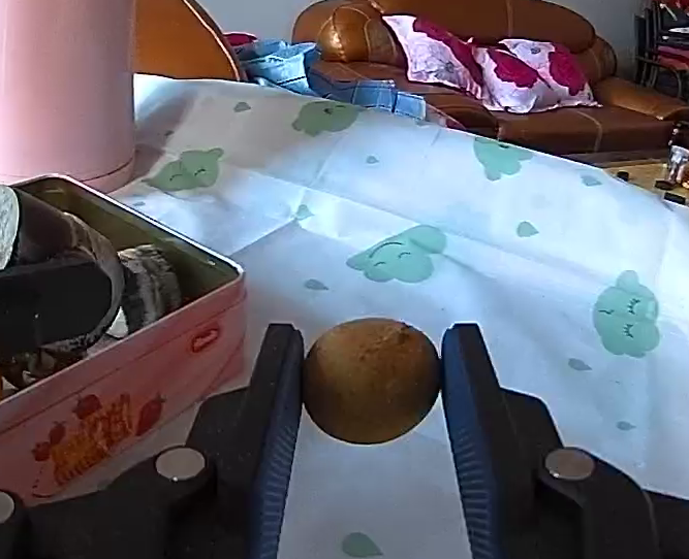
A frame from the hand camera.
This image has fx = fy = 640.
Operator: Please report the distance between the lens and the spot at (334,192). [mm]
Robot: Somewhere near 430mm.
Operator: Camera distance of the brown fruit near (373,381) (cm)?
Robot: The brown fruit near (373,381) sits about 11.5cm away.
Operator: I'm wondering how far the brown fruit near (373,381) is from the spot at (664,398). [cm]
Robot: Somewhere around 24.3cm.
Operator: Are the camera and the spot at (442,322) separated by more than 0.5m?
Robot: Nope
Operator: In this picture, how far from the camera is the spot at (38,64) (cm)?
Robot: Close to 35.4cm.
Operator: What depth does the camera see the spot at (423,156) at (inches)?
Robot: Looks like 17.0in.
